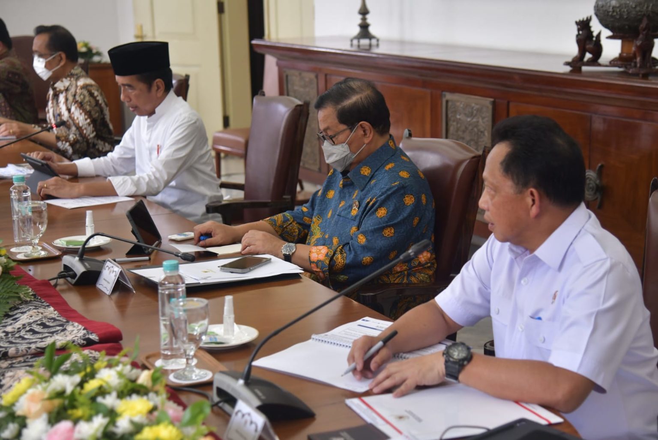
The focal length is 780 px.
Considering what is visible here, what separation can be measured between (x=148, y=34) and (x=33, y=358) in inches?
247

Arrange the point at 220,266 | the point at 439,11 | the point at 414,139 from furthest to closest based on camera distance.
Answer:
the point at 439,11, the point at 414,139, the point at 220,266

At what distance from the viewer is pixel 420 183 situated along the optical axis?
211 centimetres

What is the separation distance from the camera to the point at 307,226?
2518 mm

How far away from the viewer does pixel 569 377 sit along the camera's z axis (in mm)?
1224

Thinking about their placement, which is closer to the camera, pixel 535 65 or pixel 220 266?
pixel 220 266

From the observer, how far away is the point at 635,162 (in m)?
2.89

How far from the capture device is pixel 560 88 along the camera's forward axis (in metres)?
3.12

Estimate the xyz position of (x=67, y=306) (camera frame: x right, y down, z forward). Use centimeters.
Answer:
(-55, 18, 164)

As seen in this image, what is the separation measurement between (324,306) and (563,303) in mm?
545

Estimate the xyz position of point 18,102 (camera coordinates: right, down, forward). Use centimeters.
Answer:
(-188, -71, 469)

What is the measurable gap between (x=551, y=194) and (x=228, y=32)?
6035 mm

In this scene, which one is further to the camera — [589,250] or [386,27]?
[386,27]

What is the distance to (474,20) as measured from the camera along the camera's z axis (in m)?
4.54

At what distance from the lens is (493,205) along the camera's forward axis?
1395 millimetres

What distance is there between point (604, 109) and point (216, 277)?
1.83 m

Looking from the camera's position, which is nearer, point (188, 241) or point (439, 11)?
point (188, 241)

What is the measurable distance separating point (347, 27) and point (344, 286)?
3.96 meters

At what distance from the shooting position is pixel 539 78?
3.19 meters

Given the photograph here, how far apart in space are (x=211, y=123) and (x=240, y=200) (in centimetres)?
411

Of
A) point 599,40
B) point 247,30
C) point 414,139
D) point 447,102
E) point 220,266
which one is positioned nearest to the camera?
point 220,266

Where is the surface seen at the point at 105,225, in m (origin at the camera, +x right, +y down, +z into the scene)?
(-0.69, 0.02, 2.39)

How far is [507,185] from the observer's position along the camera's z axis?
4.49 ft
